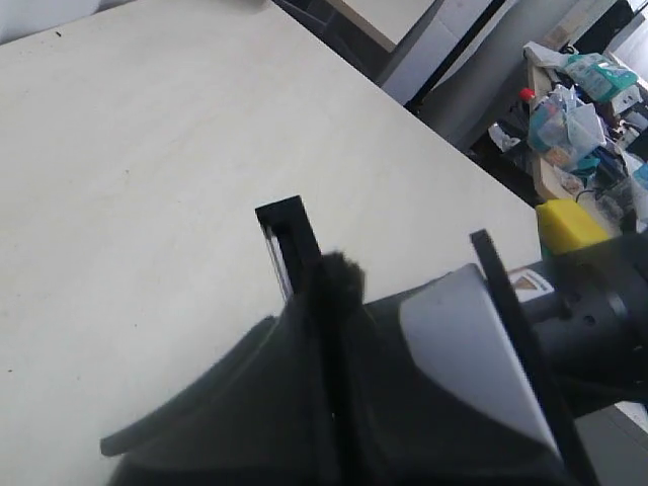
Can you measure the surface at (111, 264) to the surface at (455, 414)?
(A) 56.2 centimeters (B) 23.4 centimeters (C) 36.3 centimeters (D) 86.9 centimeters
(C)
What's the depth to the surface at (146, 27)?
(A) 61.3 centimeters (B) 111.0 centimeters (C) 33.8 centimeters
(A)
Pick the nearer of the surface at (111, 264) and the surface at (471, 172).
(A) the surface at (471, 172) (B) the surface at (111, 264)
(B)
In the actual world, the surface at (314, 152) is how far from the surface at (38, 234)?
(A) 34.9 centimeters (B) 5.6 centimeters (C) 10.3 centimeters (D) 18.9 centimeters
(A)
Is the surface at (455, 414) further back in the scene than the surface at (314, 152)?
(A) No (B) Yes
(A)
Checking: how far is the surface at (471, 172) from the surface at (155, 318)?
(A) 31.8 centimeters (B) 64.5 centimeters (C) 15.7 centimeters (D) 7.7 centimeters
(B)
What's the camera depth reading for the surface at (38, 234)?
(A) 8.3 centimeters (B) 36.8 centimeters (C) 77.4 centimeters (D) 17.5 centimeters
(B)
